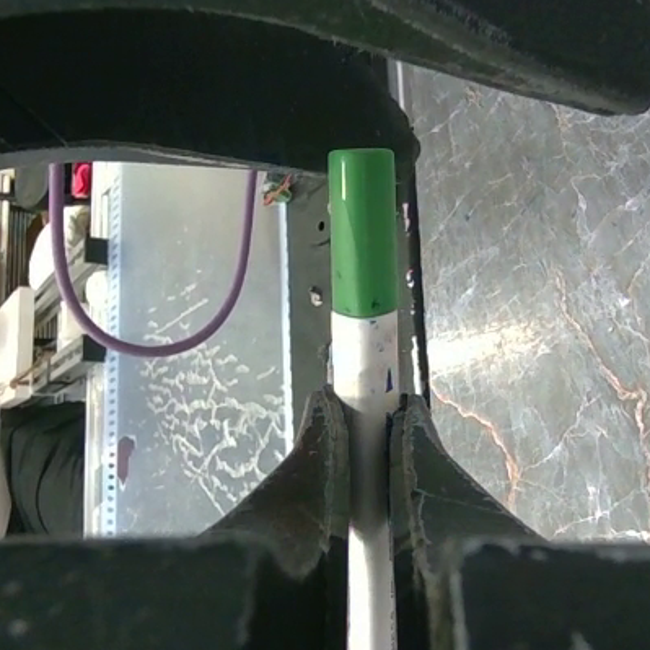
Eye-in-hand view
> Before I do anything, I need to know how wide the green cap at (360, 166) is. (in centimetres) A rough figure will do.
Best guess: 1 cm.
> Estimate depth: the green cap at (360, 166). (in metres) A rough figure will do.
I'd estimate 0.13 m.
